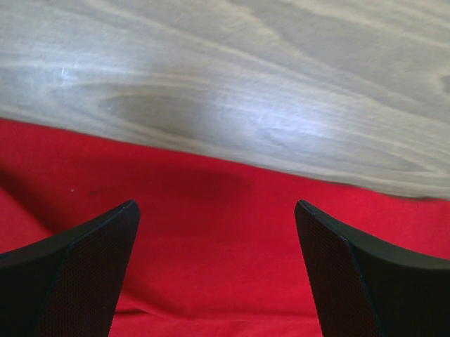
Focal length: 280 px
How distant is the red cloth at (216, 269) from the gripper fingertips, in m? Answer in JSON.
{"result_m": 0.070}
